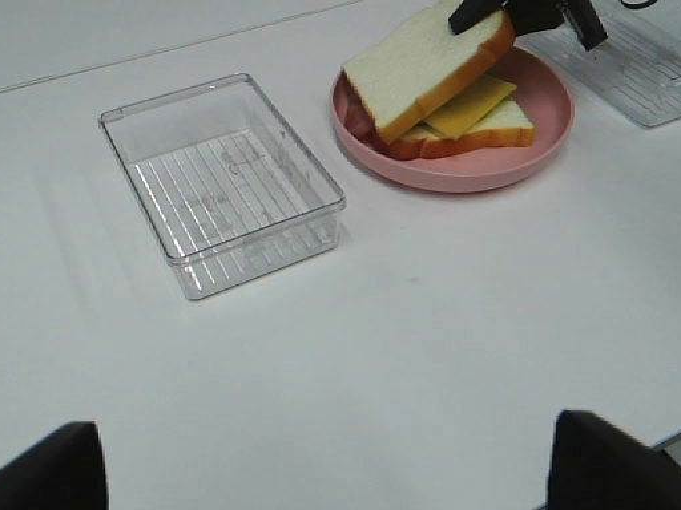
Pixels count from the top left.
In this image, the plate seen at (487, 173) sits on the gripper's right.
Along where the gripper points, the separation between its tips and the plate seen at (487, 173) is 0.409 metres.
